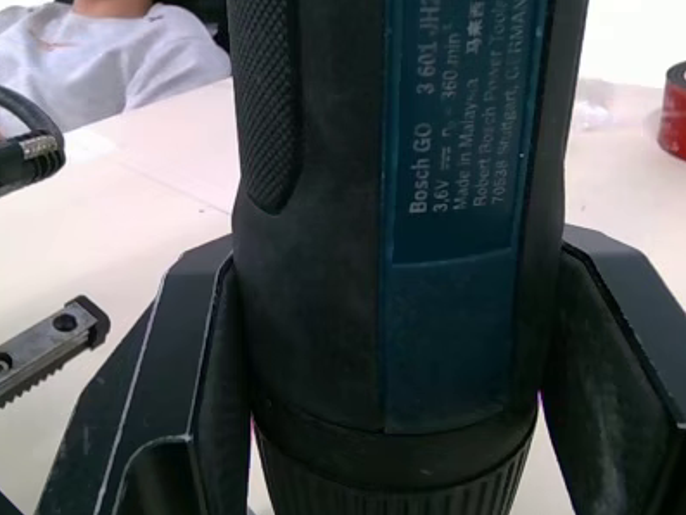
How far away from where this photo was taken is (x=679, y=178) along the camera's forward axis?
440 mm

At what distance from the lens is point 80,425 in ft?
0.201

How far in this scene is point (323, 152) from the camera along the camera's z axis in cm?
6.2

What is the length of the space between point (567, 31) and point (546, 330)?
33mm

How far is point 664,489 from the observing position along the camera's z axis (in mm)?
63

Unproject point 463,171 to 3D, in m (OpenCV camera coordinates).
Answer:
(0.011, -0.008, 0.063)

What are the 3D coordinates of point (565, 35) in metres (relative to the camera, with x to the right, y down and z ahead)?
(0.020, -0.020, 0.062)

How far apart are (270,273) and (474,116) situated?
0.026m

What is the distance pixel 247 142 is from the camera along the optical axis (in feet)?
0.222

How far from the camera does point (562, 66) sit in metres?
0.063

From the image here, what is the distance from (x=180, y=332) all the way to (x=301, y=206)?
0.018 metres

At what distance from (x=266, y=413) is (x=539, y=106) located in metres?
0.047

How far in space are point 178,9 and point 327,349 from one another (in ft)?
3.450

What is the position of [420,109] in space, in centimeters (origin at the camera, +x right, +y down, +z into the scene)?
(0.7, -1.3, 6.0)

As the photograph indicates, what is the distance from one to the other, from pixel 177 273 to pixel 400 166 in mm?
30

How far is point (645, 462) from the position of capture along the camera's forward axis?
0.207 feet

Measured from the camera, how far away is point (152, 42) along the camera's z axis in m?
0.931

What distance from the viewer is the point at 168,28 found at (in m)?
0.952

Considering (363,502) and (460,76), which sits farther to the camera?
(363,502)
